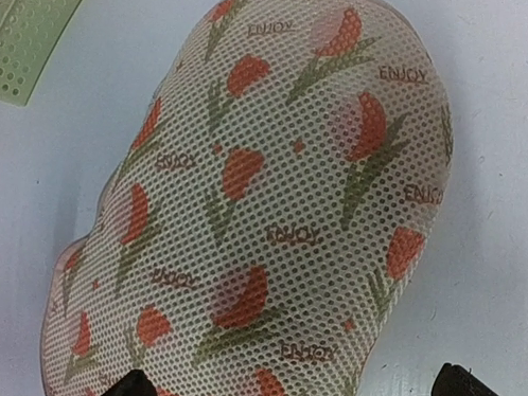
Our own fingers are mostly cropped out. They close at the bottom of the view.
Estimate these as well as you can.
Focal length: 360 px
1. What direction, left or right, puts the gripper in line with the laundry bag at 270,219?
left
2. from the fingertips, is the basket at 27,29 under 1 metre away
yes
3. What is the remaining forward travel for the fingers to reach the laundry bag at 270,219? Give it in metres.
roughly 0.067 metres
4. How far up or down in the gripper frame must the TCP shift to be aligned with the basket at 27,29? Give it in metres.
up 0.140 metres
